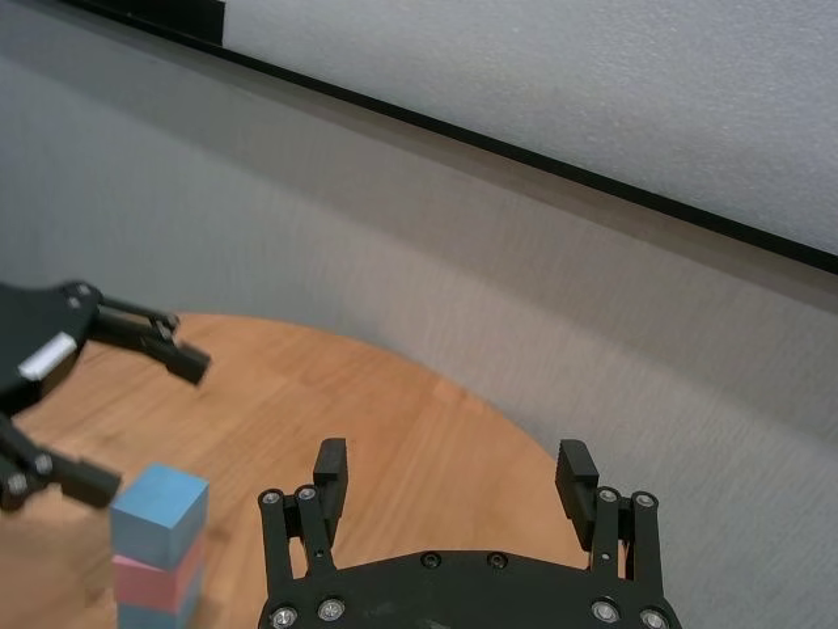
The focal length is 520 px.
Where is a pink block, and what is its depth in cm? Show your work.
Pixel: (144, 586)
Opposite edges: (114, 573), (195, 573)
Apparent size = 195 - 114 = 81 px
Actual size ~ 3.6 cm
Distance = focal length * actual size / apparent size = 520 * 3.6 / 81 = 23.1 cm
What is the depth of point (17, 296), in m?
0.229
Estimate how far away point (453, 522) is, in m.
0.383
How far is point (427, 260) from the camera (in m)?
0.534
